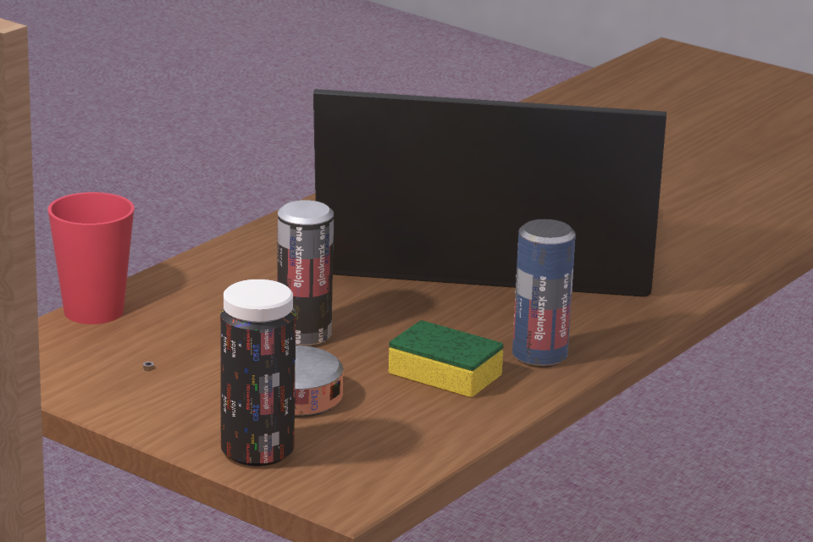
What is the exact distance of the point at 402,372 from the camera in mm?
2201

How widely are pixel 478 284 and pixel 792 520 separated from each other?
3.503 feet

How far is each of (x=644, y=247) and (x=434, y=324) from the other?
25.4 cm

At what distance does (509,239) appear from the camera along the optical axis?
7.764 feet

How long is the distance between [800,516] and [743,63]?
67.0 centimetres

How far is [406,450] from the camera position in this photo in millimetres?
2076

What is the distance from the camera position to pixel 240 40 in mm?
5179

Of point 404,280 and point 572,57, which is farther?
point 572,57

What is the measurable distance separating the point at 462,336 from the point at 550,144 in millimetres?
220

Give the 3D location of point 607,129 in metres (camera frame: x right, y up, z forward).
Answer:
(0.195, 0.136, 2.277)

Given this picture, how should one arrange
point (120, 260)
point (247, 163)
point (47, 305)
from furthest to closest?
point (247, 163), point (47, 305), point (120, 260)

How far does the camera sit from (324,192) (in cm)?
235.8

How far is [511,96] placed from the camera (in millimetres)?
4896

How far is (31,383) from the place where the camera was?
1545 mm

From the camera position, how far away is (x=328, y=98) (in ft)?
7.516

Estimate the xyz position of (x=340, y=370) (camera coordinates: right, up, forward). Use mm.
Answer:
(-60, -91, 2142)

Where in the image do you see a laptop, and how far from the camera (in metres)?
(486, 184), 2.330 metres
